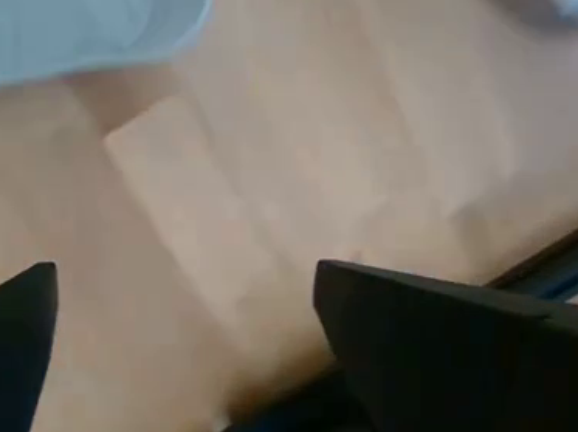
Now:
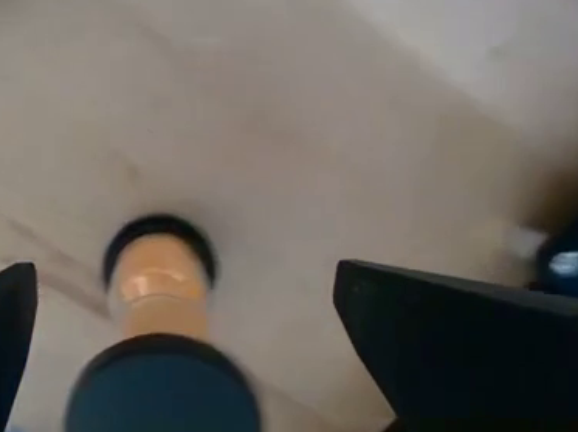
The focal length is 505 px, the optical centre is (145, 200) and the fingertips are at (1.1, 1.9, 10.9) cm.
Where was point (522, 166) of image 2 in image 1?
[232, 374]
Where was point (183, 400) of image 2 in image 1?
out of view
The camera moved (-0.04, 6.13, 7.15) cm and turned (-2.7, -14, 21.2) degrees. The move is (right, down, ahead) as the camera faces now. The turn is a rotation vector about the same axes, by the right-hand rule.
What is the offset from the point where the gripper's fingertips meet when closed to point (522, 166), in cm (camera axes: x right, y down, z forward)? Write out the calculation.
In image 1: (232, 374)
Lens distortion: small
With the camera's turn undone = (232, 374) rotated by (2.7, 14, -21.2) degrees = (422, 293)
Parallax in y = 293 - 166 = 127 px
Pixels from centre = 293 - 200 = 93 px
Depth = (focal length * move down - pixels from centre * move ahead) / parallax = (505 * 6.13 - 93 * 7.15) / 127 = (3095.65 - 664.95) / 127 = 2430.7 / 127 = 19.1 cm
Right of the camera: about 14.5 cm
Down from the camera: about -1.3 cm
From the fingertips = (right, down, depth) - fingertips = (14.5, -1.3, 19.1) - (1.1, 1.9, 10.9) = (13.4, -3.2, 8.2) cm
Between the fingers? no
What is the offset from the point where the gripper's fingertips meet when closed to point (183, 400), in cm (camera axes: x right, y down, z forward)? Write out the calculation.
In image 1: out of view, so can't triangulate
Estimated depth: about 10.4 cm
Right of the camera = (x - centre x) * depth / focal length = (183 - 145) * 10.4 / 505 = 0.8 cm
Down from the camera = (y - centre y) * depth / focal length = (400 - 200) * 10.4 / 505 = 4.1 cm
From the fingertips = (right, down, depth) - fingertips = (0.8, 4.1, 10.4) - (1.1, 1.9, 10.9) = (-0.3, 2.2, -0.5) cm
Between the fingers? no
